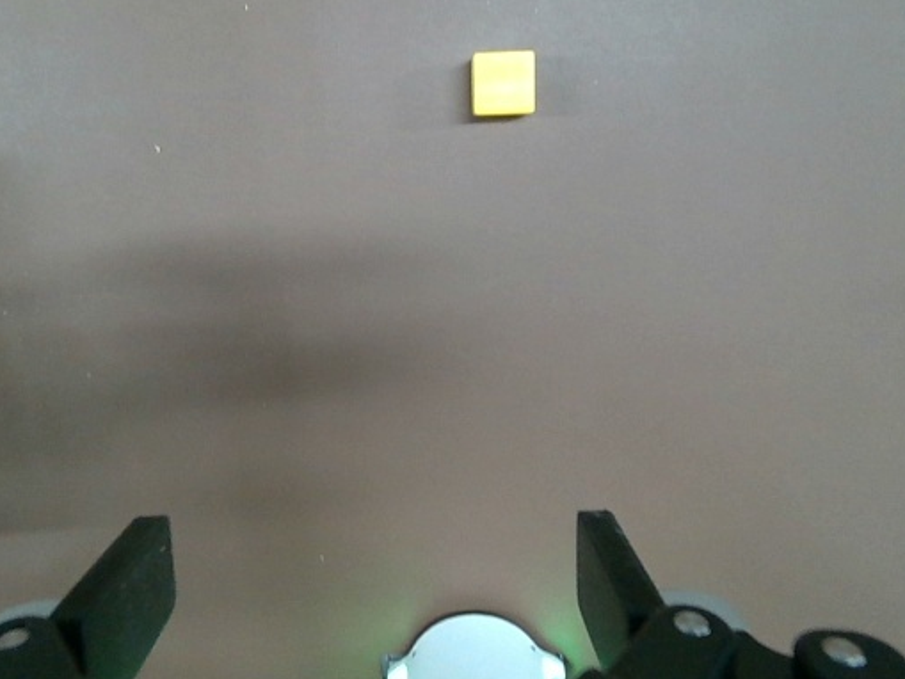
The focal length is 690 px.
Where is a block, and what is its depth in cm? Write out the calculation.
Pixel: (500, 75)
Opposite edges: (503, 52), (503, 116)
Apparent size = 116 − 52 = 64 px
Actual size ≈ 5.1 cm
Depth = focal length × actual size / apparent size = 690 × 5.1 / 64 = 55.0 cm
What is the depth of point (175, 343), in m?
0.670
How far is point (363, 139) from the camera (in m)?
0.621
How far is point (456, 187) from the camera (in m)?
0.626
